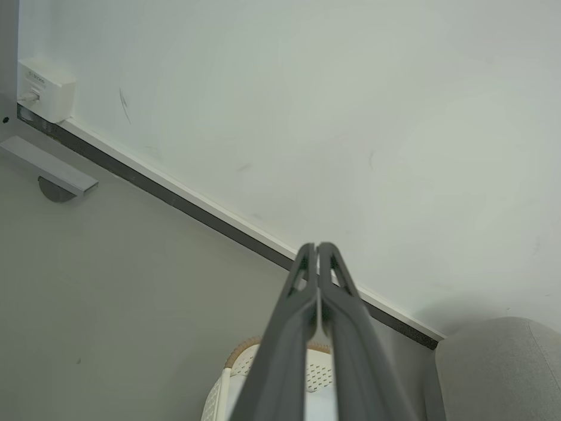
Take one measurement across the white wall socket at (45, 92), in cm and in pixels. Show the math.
Actual size ≈ 10.3 cm
Endpoints: (44, 118), (47, 60)
Apparent size = sqrt((47 - 44)^2 + (118 - 60)^2) = 58 px
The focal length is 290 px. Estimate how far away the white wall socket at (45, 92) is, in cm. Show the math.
Depth = focal length * actual size / apparent size = 290 * 10.3 / 58 = 51.5 cm
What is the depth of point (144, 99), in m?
0.53
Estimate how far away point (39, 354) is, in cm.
37.7
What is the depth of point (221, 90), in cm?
50.8
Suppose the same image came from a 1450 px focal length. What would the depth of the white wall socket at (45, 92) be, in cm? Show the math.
Depth = focal length * actual size / apparent size = 1450 * 10.3 / 58 = 257.5 cm
